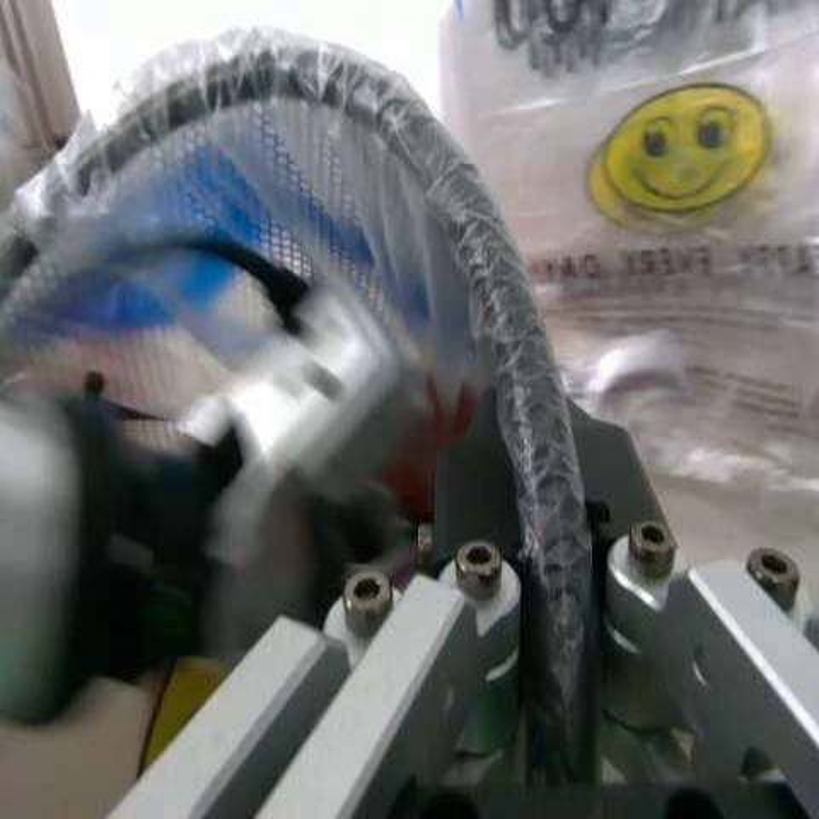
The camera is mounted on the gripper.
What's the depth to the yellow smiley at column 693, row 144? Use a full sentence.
From the viewpoint of this photo, the yellow smiley at column 693, row 144 is 14.3 inches away.

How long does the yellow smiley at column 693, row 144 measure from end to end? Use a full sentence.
Based on the photo, the length of the yellow smiley at column 693, row 144 is estimated at 4.6 inches.

